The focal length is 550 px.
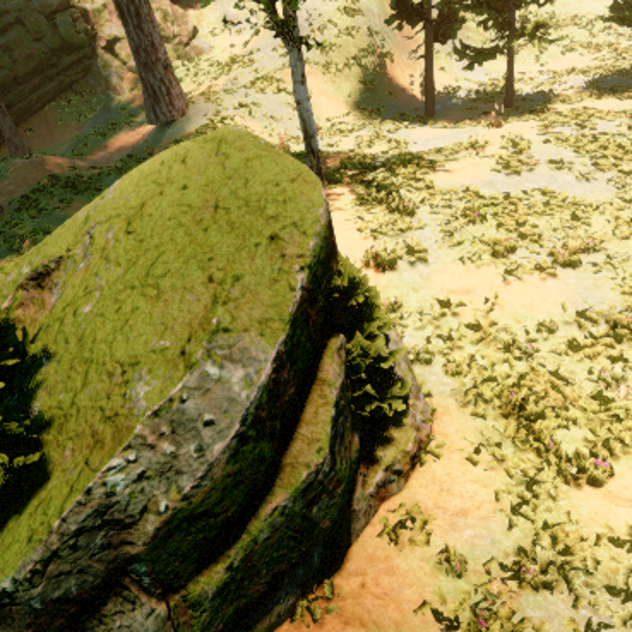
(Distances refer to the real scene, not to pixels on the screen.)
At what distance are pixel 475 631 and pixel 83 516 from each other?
488 cm

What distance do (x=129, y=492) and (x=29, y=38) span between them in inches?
1288

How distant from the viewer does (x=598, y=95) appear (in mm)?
24349

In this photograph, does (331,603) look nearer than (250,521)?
No

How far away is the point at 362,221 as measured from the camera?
1343 cm

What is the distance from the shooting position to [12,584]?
4.68 metres

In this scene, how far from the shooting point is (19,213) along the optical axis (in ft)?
63.3

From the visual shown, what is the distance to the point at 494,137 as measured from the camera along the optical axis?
64.1 ft

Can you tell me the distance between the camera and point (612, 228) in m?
13.9

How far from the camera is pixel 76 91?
109ft

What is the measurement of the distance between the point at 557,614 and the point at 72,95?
36137 mm

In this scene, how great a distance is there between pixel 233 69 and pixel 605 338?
24.2 meters

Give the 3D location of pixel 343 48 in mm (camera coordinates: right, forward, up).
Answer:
(1193, 28046, 12891)

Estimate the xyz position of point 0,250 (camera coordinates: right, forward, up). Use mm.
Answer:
(-10293, 17350, 2063)

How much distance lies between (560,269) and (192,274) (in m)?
9.08

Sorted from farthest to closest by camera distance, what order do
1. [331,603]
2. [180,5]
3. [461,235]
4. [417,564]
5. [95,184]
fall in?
[180,5], [95,184], [461,235], [417,564], [331,603]

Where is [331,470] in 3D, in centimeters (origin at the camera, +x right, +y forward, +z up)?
(16, 626, -181)

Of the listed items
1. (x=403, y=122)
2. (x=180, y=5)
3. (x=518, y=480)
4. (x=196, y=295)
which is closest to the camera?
(x=196, y=295)

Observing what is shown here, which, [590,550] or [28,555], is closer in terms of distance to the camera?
[28,555]

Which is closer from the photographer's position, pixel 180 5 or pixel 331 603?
pixel 331 603

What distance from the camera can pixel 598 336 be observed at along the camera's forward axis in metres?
10.8

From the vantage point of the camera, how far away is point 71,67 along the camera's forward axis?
32.4 m

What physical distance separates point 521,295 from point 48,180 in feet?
65.3
